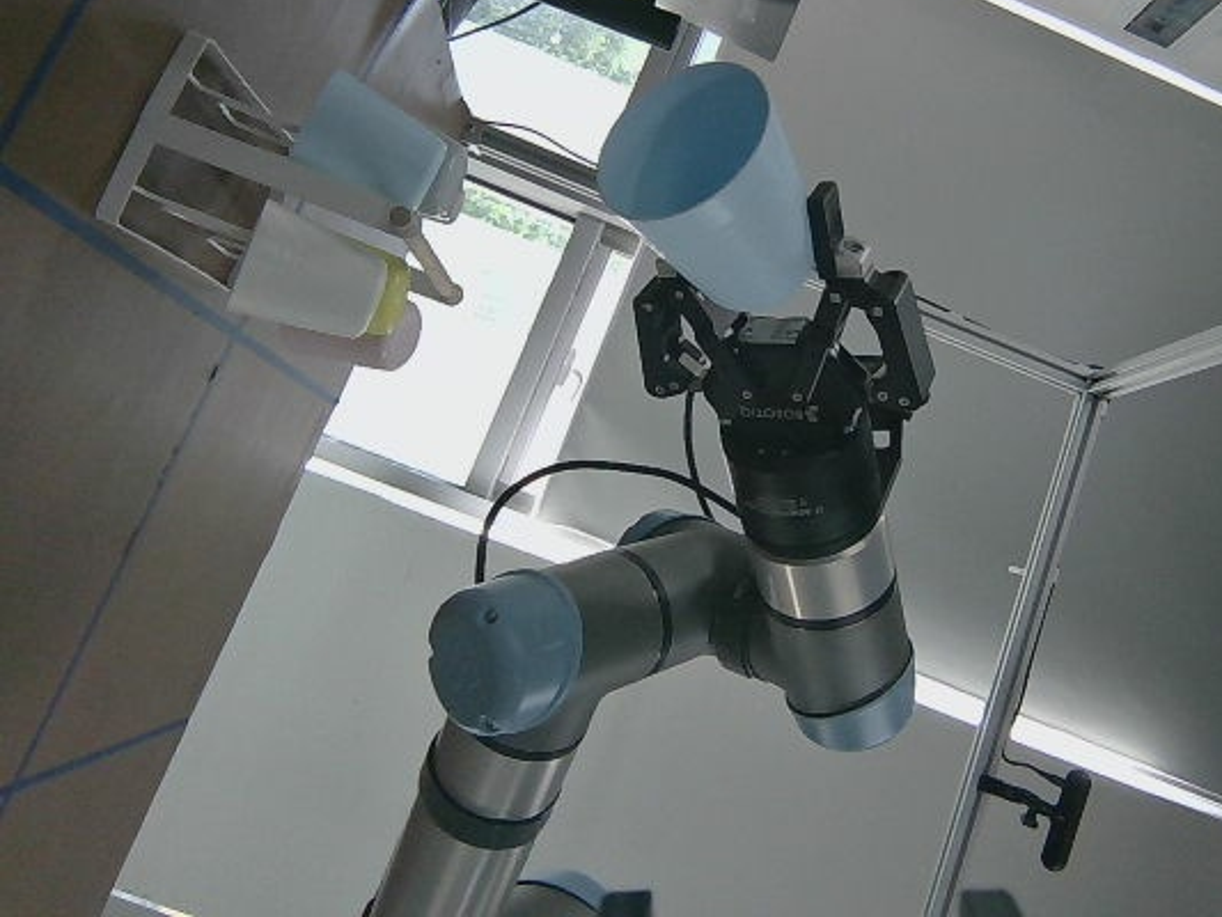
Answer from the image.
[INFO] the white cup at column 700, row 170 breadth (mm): 75
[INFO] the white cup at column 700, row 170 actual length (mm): 108
